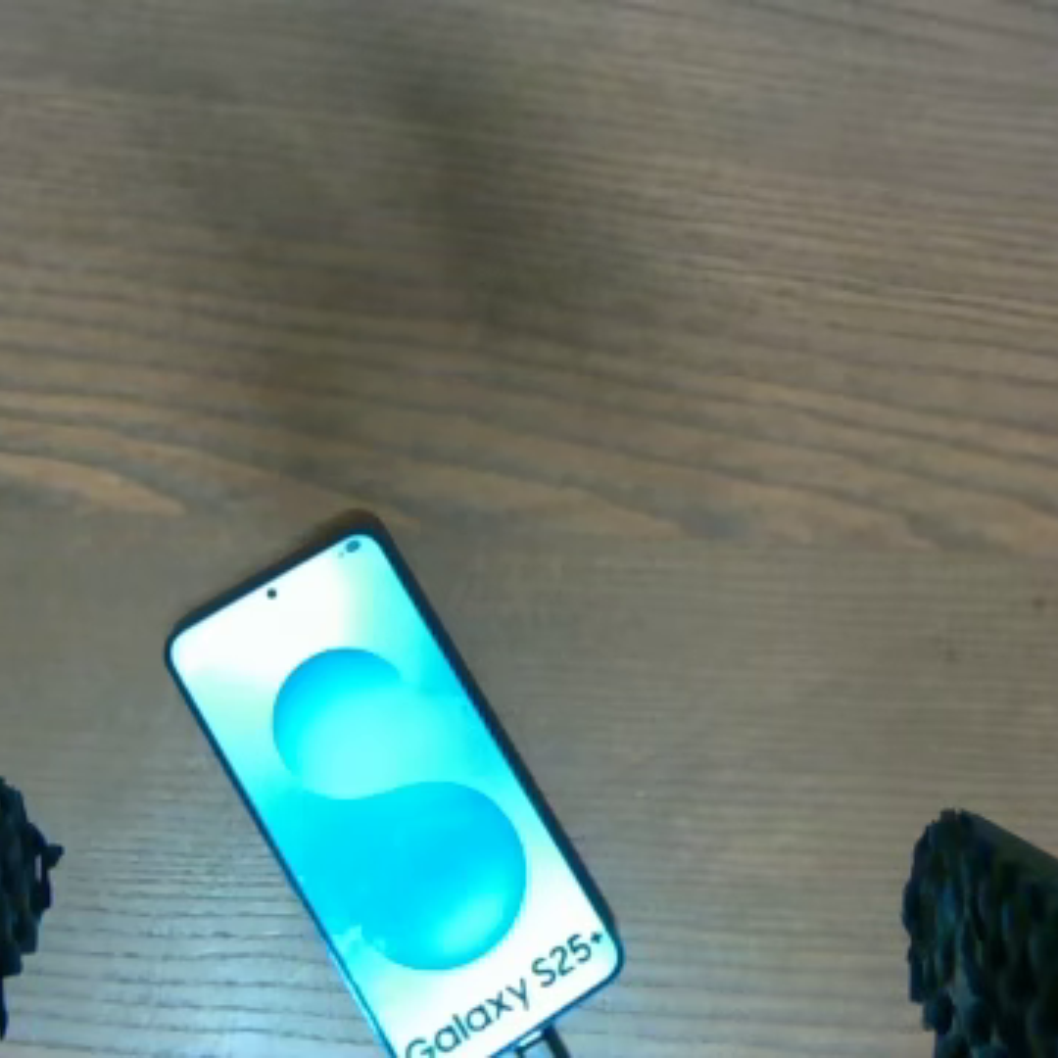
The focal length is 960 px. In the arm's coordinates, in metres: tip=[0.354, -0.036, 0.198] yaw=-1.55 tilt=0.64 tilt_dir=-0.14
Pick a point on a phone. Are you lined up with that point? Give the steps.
Phone: pixel (439, 877)
Going straight down, the gripper lands at: (389, 754)
Offset right in the picture ≈ 0.016 m
Offset up in the picture ≈ -0.035 m
Picture right, in the arm's axes = (cos(yaw), sin(yaw)) = (cos(-1.55), sin(-1.55)) = (0.021, -1.000)
Picture up, in the arm's axes = (-sin(yaw), cos(yaw)) = (1.000, 0.021)
Move = offset right × picture right + offset up × picture up = 0.016 × (0.021, -1.000) + (-0.035) × (1.000, 0.021) = (-0.035, -0.017) m
Goal = tip + move = (0.354, -0.036) + (-0.035, -0.017) = (0.319, -0.053) m
Length of the move = √((-0.035)² + (-0.017)²) = 0.039 m
Lined up (within 0.02 m)? 0.039 ≥ 0.02, so no
